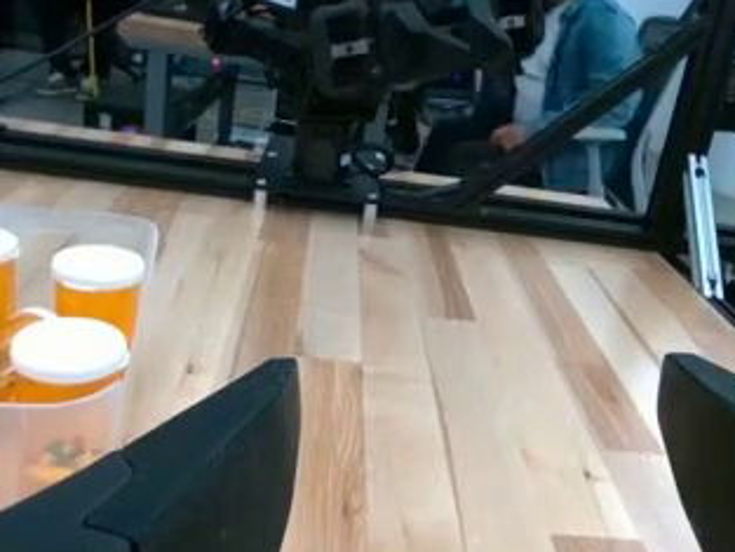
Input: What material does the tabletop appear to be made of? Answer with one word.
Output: Wood
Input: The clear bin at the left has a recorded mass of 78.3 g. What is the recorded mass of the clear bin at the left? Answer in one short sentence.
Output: The clear bin's recorded mass is 78.3 g.
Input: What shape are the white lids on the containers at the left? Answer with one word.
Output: Round
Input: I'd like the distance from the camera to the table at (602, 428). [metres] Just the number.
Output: 0.456
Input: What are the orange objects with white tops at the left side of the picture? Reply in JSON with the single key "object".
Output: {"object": "pill bottles"}
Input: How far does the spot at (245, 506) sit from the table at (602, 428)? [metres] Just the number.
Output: 0.408
